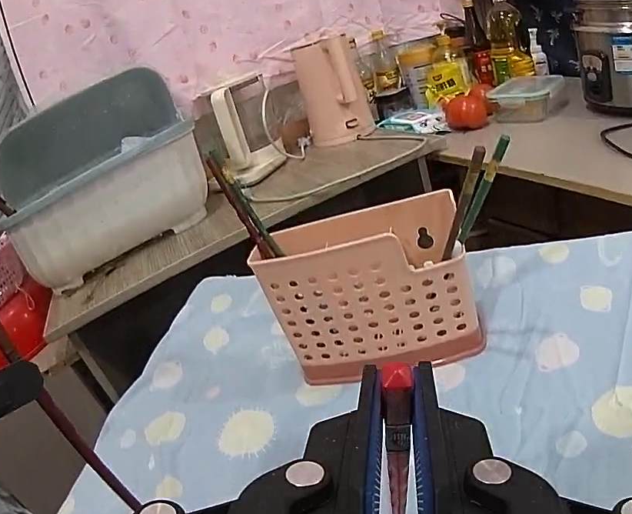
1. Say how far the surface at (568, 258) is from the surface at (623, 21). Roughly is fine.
Approx. 0.58 m.
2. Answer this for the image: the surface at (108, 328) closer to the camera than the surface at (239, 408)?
No.
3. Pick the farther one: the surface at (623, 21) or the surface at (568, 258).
The surface at (623, 21).
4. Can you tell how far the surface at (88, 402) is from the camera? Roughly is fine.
Approx. 0.80 m.
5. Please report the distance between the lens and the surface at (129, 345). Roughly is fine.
Approx. 0.82 m.
